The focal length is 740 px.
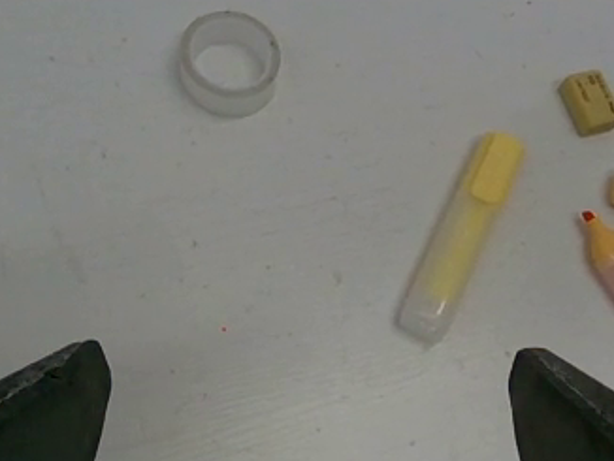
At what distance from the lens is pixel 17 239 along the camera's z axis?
0.342 metres

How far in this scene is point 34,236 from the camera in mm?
343

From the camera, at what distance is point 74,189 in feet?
1.164

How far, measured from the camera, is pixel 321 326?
0.344m

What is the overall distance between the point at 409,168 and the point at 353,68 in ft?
0.211

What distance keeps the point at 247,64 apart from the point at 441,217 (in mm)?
128

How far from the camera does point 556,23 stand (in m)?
0.432

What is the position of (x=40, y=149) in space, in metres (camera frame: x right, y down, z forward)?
(-0.127, -0.038, 0.361)

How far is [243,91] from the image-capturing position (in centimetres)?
36.5

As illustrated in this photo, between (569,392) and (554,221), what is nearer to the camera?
(569,392)

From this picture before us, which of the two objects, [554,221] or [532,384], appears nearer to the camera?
[532,384]

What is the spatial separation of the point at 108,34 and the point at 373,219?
0.167 m

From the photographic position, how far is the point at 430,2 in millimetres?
425

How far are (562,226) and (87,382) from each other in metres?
0.297

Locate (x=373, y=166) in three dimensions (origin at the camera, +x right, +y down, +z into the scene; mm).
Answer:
(34, -32, 380)

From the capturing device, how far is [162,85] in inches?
15.06

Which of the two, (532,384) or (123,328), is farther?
(123,328)
